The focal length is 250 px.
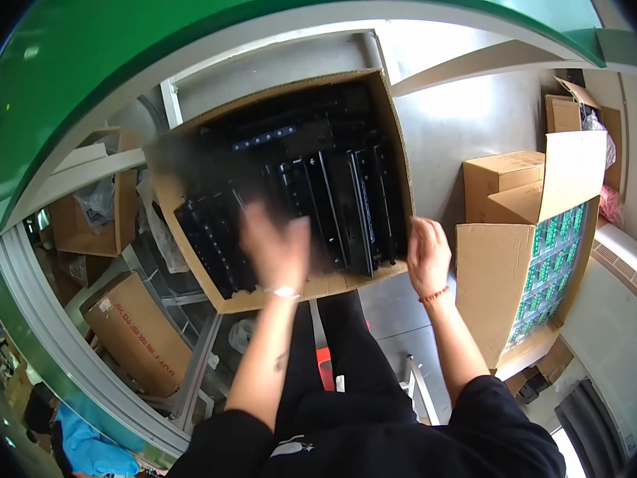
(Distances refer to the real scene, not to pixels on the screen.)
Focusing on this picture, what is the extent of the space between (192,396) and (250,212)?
548 millimetres

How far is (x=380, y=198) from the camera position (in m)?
0.45

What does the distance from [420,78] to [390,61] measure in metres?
0.26

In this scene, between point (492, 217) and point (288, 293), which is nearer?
point (288, 293)

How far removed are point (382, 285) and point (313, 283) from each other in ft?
2.33

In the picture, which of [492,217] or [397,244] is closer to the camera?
[397,244]

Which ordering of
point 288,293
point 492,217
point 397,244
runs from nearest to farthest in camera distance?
point 288,293, point 397,244, point 492,217

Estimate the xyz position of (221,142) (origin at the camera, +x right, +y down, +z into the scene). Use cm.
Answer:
(-19.0, -18.8, 42.9)

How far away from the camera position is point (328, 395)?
17.79 inches

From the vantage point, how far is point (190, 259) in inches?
18.43

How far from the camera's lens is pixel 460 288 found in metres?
0.69

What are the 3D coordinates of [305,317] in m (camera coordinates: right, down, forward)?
(-0.041, 0.245, 0.734)

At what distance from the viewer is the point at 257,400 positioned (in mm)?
275

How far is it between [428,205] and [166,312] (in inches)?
48.34

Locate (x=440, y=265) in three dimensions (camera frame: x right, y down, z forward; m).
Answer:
(0.189, 0.041, 0.346)

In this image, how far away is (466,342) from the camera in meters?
0.30

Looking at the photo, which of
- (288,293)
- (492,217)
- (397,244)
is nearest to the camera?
(288,293)

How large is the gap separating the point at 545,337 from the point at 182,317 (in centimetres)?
188.7

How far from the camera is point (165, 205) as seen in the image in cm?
42.1

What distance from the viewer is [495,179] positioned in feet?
2.24

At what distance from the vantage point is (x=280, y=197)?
49.0 cm

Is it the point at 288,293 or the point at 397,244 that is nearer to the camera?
the point at 288,293

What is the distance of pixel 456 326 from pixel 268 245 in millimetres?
314
